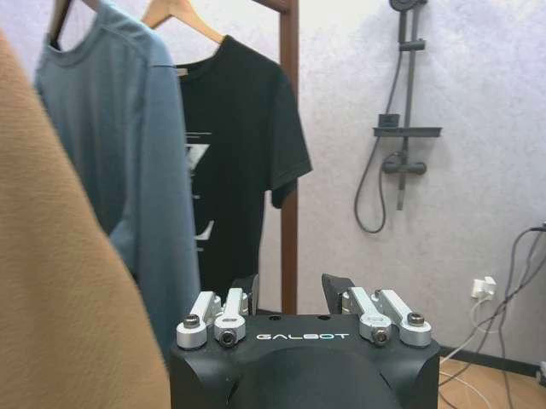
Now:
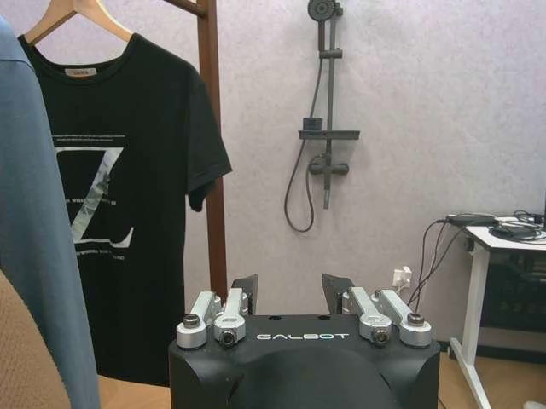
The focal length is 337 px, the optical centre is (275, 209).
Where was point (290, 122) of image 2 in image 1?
[364, 118]
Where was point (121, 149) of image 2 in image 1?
[207, 146]
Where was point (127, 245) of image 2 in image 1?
[207, 238]
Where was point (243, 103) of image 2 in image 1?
[316, 100]
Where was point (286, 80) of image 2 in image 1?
[361, 75]
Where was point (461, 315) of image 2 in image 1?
out of view
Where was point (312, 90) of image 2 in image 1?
[389, 85]
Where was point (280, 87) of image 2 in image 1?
[355, 82]
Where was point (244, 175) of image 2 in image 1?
[314, 172]
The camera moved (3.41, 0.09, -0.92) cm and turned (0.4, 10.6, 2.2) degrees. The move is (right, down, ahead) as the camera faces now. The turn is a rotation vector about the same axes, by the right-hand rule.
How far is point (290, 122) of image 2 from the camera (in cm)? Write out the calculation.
In image 1: (364, 118)
Lens distortion: small
Without the rotation = (364, 118) rotated by (-0.4, -10.6, -2.2) degrees = (296, 121)
Shift in x = 296 - 290 = 6 px, too small to triangulate
Depth ≈ 166.3 cm
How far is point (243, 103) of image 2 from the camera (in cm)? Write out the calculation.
In image 1: (316, 100)
Lens distortion: small
Without the rotation = (316, 100) rotated by (-0.4, -10.6, -2.2) degrees = (249, 103)
Shift in x = 249 - 243 = 6 px, too small to triangulate
Depth ≈ 169.2 cm
